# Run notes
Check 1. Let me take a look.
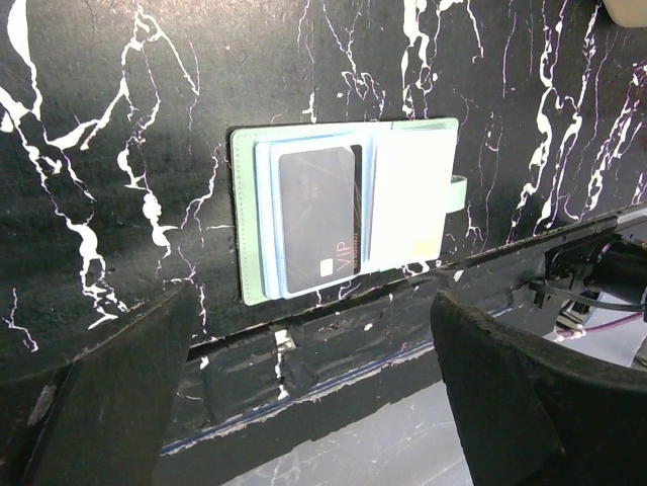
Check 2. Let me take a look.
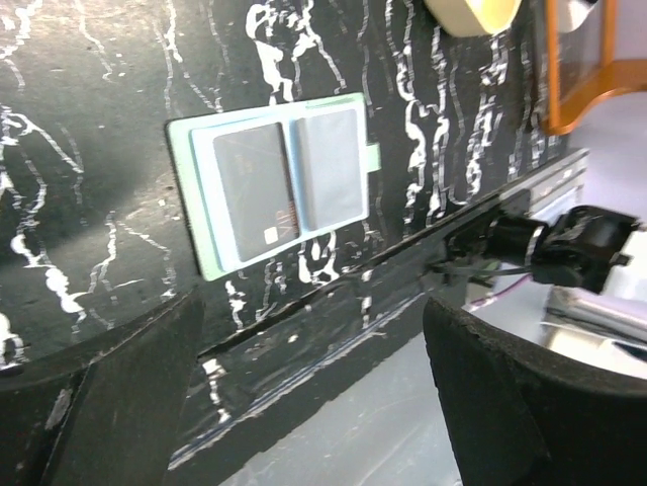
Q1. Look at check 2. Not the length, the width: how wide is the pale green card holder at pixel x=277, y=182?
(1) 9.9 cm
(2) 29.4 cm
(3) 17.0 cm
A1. (1)

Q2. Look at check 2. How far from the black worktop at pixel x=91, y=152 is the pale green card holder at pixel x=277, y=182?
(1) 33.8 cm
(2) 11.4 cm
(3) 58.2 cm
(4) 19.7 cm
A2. (2)

